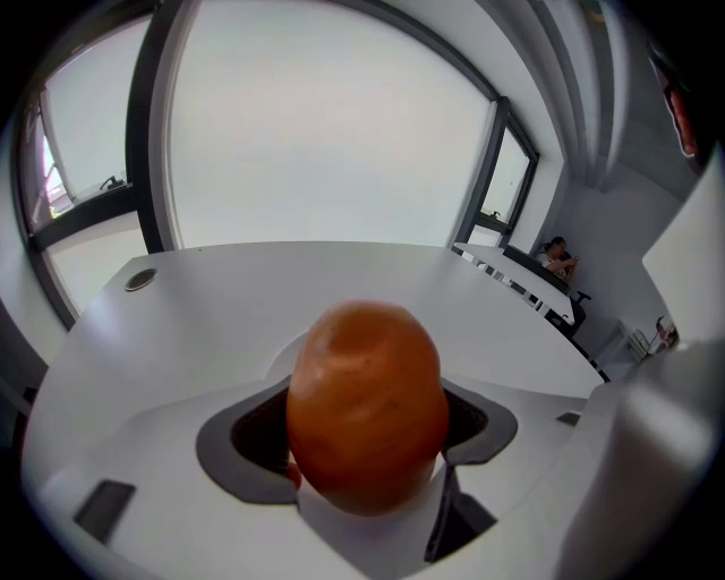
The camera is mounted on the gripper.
Input: Between the spot at pixel <389, 198> and the food at <366, 402>, what's closest to the camera?
A) the food at <366, 402>
B) the spot at pixel <389, 198>
Output: A) the food at <366, 402>
Input: Between the spot at pixel <471, 330> and the spot at pixel <436, 428>, what's closest to the camera?
A) the spot at pixel <471, 330>
B) the spot at pixel <436, 428>
Output: B) the spot at pixel <436, 428>
Input: Between the spot at pixel <244, 287> and the spot at pixel <469, 221>, what's closest to the camera?
A) the spot at pixel <244, 287>
B) the spot at pixel <469, 221>
Output: A) the spot at pixel <244, 287>
